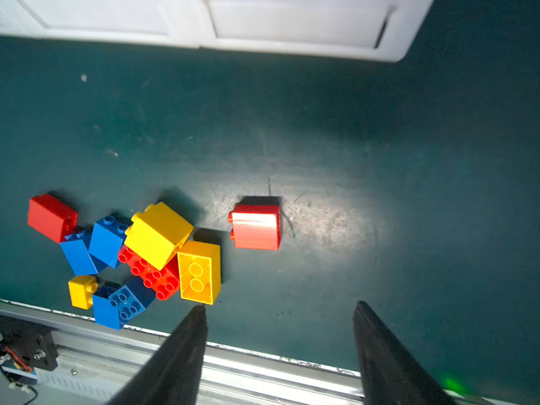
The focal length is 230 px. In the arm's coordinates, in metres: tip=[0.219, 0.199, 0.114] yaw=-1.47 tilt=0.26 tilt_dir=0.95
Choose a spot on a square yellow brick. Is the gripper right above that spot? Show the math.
Square yellow brick: pixel (197, 256)
Spot straight below the gripper: (295, 214)
Offset right in the picture: about -0.081 m
Offset up in the picture: about -0.034 m
Picture right, in the arm's axes = (cos(yaw), sin(yaw)) = (cos(-1.47), sin(-1.47)) = (0.101, -0.995)
Picture up, in the arm's axes = (-sin(yaw), cos(yaw)) = (0.995, 0.101)
Move = offset right * picture right + offset up * picture up = -0.081 * (0.101, -0.995) + (-0.034) * (0.995, 0.101) = (-0.042, 0.077) m
Goal = tip + move = (0.219, 0.199) + (-0.042, 0.077) = (0.177, 0.276) m
Length of the move = sqrt((-0.042)^2 + 0.077^2) = 0.088 m
Lined up (within 0.02 m)? 0.088 >= 0.02, so no
